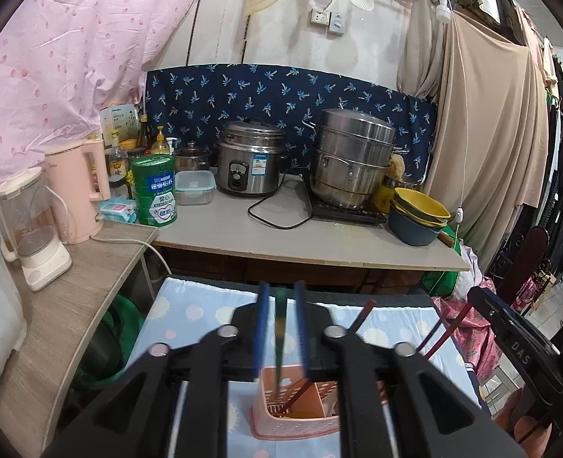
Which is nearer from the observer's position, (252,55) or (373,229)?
(373,229)

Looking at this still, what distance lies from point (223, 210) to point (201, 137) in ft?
1.664

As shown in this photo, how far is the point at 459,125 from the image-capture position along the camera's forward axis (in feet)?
2.513

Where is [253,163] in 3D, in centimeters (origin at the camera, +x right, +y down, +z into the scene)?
(-9.5, -22.3, 75.6)

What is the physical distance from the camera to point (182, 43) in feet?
2.602

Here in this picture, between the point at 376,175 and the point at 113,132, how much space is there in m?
0.951

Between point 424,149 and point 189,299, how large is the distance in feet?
3.698

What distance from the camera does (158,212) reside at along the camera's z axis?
56.5cm

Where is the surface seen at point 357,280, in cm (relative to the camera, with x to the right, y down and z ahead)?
(27.6, 19.0, 79.5)

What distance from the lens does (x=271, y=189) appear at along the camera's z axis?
2.823 feet

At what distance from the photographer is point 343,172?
0.698 m

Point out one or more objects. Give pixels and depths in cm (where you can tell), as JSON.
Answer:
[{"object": "dotted blue cloth", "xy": [192, 314], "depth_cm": 38.9}, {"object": "pink utensil basket", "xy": [292, 426]}]

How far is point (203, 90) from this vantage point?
861 mm

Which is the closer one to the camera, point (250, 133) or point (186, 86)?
point (250, 133)

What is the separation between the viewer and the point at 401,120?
35.66 inches

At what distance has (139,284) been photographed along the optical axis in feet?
1.932

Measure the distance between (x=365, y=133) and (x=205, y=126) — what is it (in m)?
0.727

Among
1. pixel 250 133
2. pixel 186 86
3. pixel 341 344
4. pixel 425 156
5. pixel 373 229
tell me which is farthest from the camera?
pixel 425 156
